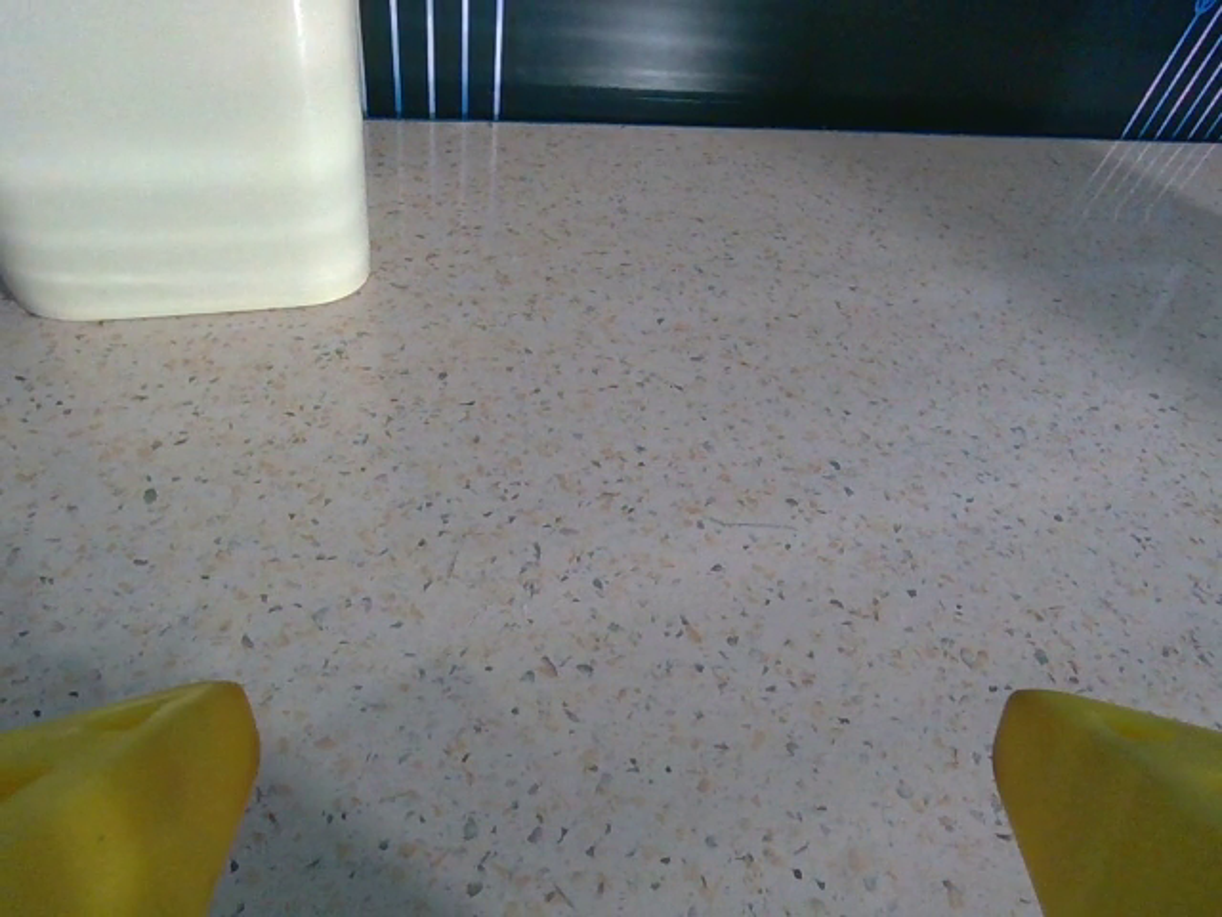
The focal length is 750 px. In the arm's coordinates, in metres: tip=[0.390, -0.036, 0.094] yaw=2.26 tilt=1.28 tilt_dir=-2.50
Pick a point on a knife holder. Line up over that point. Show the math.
Knife holder: at (174, 155)
Where the gripper would land: (556, 915)
Gap right in the picture ≈ -0.133 m
Gap up in the picture ≈ 0.174 m
Picture right, in the arm's axes = (cos(yaw), sin(yaw)) = (cos(2.26), sin(2.26)) = (-0.636, 0.772)
Picture up, in the arm's axes = (-sin(yaw), cos(yaw)) = (-0.772, -0.636)
Move = gap right × picture right + gap up × picture up = -0.133 × (-0.636, 0.772) + 0.174 × (-0.772, -0.636) = (-0.050, -0.213) m
New position = tip + move = (0.390, -0.036) + (-0.050, -0.213) = (0.340, -0.249) m
Length of the move = √((-0.050)² + (-0.213)²) = 0.219 m
Lined up already (within 0.02 m)? 0.219 ≥ 0.02, so no
